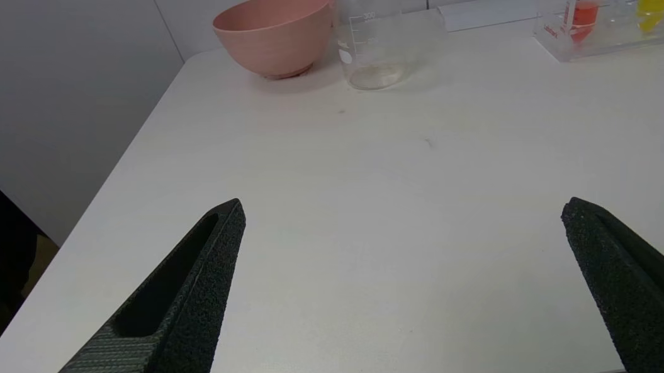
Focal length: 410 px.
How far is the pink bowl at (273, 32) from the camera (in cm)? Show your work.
True size ≈ 12.8 cm
Opposite edges: (219, 39), (328, 39)
Size in the image = 328 − 219 = 109 px
Depth = focal length × true size / size in the image = 410 × 12.8 / 109 = 48.1 cm
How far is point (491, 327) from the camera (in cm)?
23.4
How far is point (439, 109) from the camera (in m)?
0.40
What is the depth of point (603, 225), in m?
0.10
